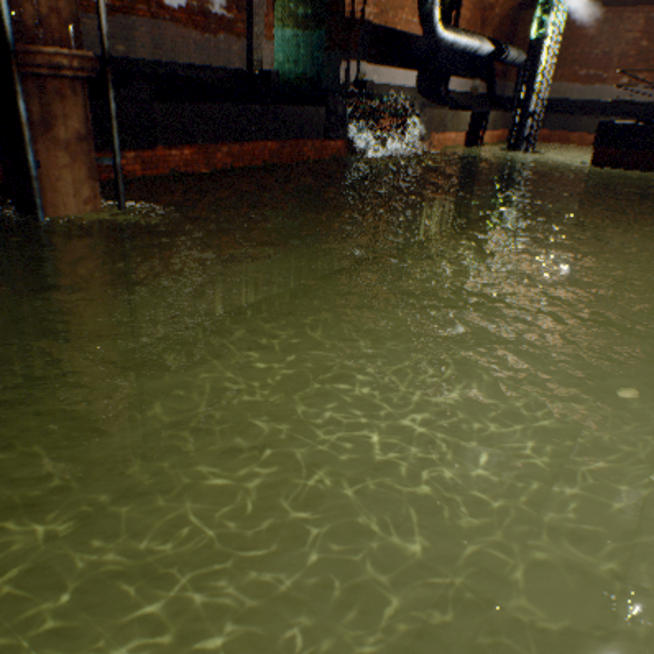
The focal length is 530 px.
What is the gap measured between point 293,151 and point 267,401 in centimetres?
592

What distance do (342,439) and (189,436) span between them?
2.67m

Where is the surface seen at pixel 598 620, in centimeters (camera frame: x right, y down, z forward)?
(311, 337, 592)

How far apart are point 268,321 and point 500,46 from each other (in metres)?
14.4

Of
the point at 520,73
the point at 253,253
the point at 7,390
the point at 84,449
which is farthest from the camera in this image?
the point at 520,73

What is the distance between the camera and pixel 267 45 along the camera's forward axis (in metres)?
13.7

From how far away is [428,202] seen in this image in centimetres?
1928

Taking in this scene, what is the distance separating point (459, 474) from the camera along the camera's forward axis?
886 centimetres

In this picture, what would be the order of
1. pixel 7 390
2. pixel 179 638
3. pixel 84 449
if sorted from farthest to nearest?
pixel 7 390 > pixel 84 449 > pixel 179 638

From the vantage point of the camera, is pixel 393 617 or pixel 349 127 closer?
pixel 393 617

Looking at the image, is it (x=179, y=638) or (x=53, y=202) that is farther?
(x=53, y=202)

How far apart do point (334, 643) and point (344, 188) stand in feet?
37.4

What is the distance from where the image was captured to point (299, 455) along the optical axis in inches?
345

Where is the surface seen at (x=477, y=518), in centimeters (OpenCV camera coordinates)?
(221, 285, 768)

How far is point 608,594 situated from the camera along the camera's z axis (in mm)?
6268

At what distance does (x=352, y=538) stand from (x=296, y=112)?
9.08 meters

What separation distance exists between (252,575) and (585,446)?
6.36 m

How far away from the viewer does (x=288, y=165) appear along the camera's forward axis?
12173 millimetres

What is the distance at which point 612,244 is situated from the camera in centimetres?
1682

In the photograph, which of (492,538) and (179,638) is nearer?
(179,638)

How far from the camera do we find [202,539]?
7102 mm

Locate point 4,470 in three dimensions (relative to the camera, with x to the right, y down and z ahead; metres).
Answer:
(-4.65, 2.07, 7.26)

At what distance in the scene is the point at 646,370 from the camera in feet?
40.7
